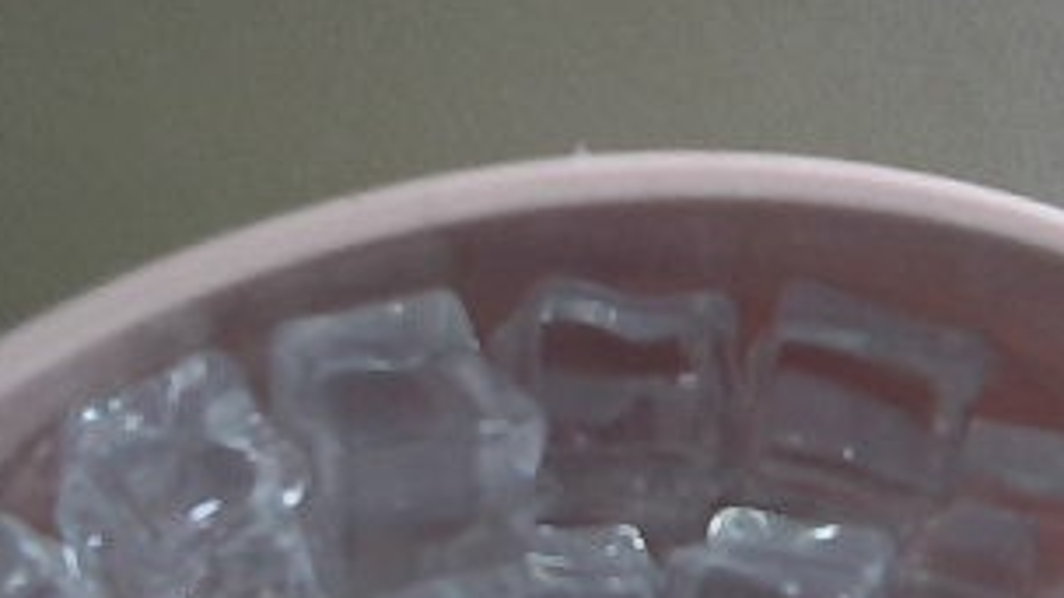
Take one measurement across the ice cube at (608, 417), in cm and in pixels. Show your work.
Physical size ≈ 2.5 cm
Edge pixels: (598, 523), (621, 293)
Apparent size = √((621 - 598)² + (523 - 293)²) = 231 px
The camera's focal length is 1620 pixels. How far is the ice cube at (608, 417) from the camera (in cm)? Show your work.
Distance from the camera = focal length · physical size / apparent size = 1620 · 2.5 / 231 = 17.5 cm
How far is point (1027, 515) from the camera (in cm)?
17.8
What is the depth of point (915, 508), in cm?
17.7
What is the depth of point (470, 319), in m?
0.172
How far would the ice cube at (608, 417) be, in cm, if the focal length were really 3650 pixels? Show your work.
Distance from the camera = focal length · physical size / apparent size = 3650 · 2.5 / 231 = 39.5 cm
